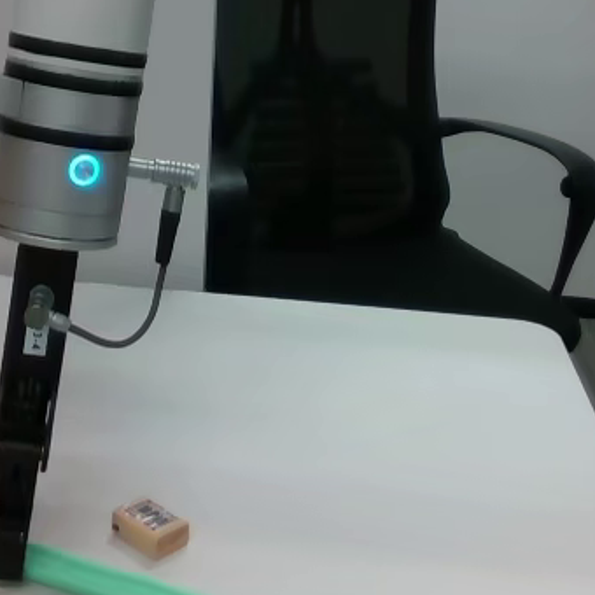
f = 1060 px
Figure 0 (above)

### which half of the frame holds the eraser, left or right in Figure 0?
Left

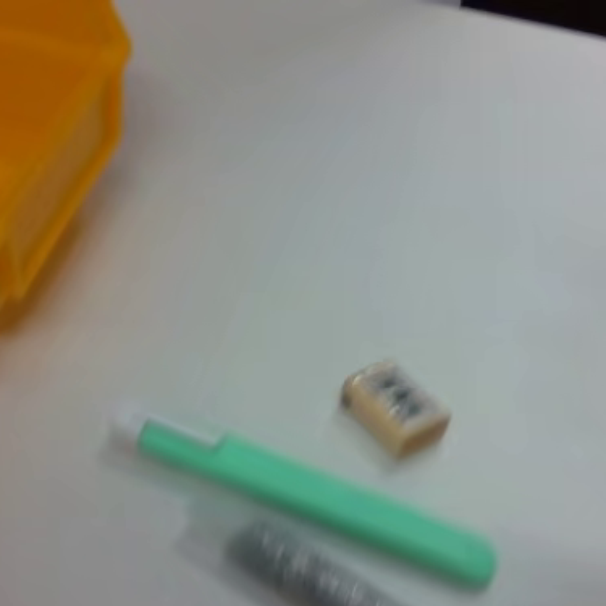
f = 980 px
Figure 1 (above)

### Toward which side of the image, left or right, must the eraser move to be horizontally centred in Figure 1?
Left

